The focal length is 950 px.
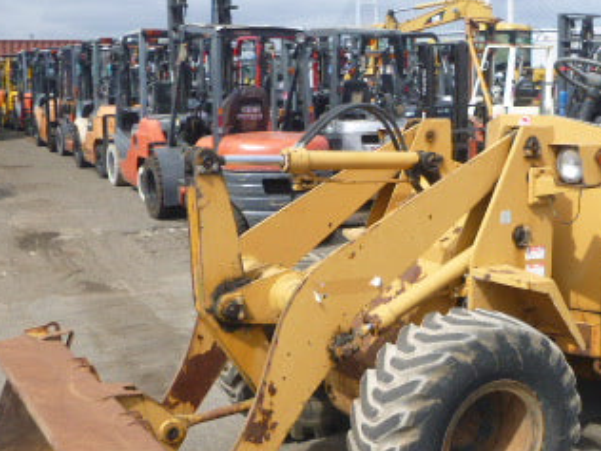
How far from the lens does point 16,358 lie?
4.06 metres

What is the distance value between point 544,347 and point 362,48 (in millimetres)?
11098

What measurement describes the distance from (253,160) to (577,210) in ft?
22.3

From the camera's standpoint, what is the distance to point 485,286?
4.13m

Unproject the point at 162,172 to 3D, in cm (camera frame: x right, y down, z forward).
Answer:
(-178, -69, 1264)

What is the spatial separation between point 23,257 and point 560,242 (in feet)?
23.9

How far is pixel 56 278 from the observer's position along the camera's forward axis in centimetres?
944

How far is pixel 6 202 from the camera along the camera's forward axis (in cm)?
1460

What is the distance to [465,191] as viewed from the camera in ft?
13.4

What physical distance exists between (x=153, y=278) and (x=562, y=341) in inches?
221

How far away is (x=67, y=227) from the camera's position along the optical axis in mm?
12280

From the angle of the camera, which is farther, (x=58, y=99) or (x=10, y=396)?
(x=58, y=99)

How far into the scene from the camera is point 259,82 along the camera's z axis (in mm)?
14202

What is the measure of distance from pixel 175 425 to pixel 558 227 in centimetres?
203

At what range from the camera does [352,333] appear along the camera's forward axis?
3.76 m

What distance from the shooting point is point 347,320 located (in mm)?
3819

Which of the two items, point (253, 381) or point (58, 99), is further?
point (58, 99)

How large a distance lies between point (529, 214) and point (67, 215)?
996 centimetres

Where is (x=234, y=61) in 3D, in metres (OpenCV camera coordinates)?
(-0.89, -2.25, 13.22)

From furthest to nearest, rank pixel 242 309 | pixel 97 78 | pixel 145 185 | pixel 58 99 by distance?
pixel 58 99
pixel 97 78
pixel 145 185
pixel 242 309

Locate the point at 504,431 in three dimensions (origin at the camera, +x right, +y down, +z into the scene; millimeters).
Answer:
(862, 868, 3915)

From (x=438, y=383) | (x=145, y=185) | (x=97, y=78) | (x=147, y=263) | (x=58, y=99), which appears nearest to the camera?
(x=438, y=383)
